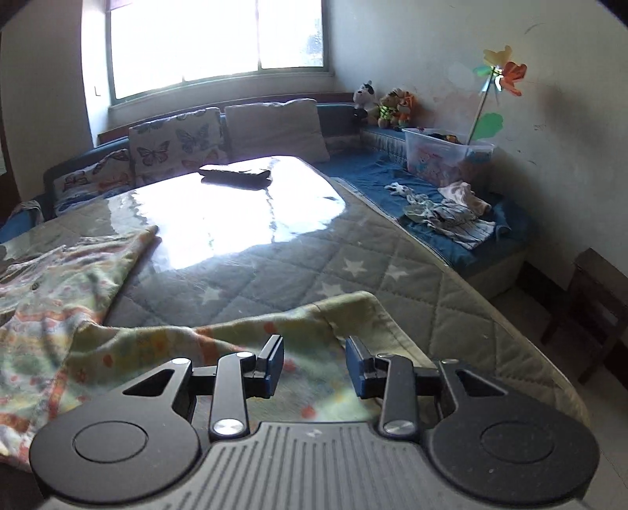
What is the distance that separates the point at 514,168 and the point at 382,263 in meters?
1.268

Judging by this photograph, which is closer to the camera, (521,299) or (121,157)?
(521,299)

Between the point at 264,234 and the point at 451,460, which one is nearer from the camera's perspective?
the point at 451,460

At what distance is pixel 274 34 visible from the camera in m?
2.030

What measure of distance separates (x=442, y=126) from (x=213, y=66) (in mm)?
2019

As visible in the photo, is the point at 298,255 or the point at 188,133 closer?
the point at 298,255

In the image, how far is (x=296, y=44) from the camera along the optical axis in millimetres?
2148

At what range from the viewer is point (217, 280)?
0.250 metres

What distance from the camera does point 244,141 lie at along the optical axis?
162.2cm

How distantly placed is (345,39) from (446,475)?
280.5cm

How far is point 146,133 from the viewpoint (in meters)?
1.398

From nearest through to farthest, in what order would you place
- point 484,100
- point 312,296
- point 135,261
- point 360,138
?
1. point 312,296
2. point 135,261
3. point 484,100
4. point 360,138

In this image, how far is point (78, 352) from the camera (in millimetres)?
163

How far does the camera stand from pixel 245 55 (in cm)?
206.4

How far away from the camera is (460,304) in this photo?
8.43 inches

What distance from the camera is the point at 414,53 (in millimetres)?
1346

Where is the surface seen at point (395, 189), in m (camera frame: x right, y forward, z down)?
(0.363, 1.224, -0.369)

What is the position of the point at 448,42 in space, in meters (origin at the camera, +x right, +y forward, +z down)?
(0.728, 1.076, -1.244)

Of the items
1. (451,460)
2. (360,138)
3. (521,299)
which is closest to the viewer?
(451,460)

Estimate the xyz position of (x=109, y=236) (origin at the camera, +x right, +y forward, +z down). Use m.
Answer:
(-0.291, 0.338, -0.050)

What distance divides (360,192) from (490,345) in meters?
1.139

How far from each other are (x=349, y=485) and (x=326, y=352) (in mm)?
136

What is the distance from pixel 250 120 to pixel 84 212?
1.390 metres
